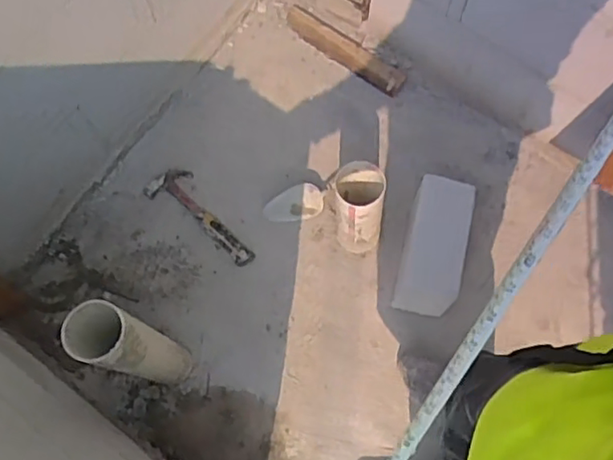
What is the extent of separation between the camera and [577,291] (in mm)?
1271

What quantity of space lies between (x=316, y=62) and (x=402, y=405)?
0.828 meters

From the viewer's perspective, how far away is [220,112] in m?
1.449

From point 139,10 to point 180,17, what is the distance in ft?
0.484

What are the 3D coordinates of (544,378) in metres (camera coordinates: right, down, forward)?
(0.177, 0.111, 0.451)

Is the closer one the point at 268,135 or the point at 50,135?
the point at 50,135

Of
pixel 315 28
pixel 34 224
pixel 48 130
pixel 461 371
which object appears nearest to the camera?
pixel 461 371

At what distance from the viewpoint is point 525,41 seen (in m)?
1.130

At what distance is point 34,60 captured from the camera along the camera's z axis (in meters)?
1.085

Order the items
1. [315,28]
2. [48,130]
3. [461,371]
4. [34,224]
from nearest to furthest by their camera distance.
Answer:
[461,371] < [48,130] < [34,224] < [315,28]

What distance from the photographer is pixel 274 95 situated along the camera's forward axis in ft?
4.851

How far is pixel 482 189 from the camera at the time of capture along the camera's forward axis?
133.3 cm

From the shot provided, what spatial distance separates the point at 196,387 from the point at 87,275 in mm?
337

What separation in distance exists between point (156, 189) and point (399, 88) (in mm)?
609

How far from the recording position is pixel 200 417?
1.226 metres

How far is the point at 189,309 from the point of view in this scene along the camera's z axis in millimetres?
1305

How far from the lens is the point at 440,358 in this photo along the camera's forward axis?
3.967ft

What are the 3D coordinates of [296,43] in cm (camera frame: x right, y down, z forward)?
(-2.5, -46.8, 154.3)

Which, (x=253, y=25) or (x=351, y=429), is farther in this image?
(x=253, y=25)

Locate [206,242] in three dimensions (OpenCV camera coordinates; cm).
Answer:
(-21.6, 2.6, 134.0)

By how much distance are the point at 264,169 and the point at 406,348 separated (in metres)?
0.497

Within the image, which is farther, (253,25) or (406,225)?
(253,25)

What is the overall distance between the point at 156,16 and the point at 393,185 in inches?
24.04
